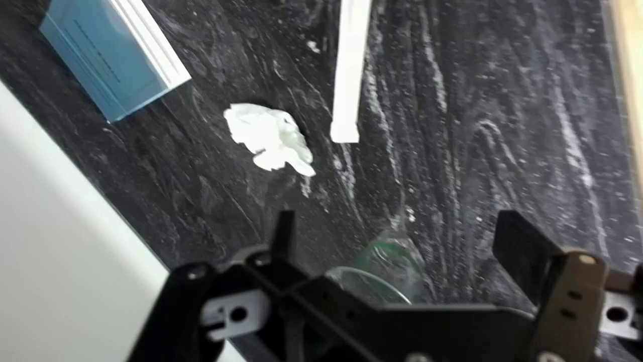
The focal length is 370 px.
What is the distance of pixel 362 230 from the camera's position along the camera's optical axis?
15.44 inches

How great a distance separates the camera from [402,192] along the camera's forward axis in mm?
323

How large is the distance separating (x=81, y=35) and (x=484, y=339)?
51.9 cm

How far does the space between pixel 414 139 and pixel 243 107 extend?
16.8 cm

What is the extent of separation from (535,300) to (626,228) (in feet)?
0.526

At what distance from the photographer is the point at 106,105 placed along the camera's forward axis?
0.514m

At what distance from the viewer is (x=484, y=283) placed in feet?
1.120

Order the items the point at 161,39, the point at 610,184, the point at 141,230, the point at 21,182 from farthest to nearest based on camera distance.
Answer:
the point at 141,230, the point at 21,182, the point at 161,39, the point at 610,184

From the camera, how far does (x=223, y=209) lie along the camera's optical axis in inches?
21.64

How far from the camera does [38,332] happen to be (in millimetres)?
531

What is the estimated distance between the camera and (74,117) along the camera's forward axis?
53.7cm

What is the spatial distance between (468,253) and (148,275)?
54.6 centimetres

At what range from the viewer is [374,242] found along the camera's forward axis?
0.392 meters

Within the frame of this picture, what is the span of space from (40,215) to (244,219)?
0.294 meters

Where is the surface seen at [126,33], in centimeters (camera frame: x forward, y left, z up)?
(38.7, 20.6, 15.6)

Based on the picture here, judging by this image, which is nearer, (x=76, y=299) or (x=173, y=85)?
(x=173, y=85)

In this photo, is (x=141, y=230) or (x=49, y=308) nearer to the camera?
(x=49, y=308)

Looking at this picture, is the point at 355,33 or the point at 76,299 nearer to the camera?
the point at 355,33

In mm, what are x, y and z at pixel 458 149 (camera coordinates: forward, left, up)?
(264, -97, 24)

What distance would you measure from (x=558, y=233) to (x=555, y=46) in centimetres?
13.8

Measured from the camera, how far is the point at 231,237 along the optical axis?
0.595m

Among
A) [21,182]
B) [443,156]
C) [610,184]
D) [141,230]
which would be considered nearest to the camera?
[610,184]

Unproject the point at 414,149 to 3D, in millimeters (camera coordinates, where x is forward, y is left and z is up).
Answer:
(286, -71, 26)
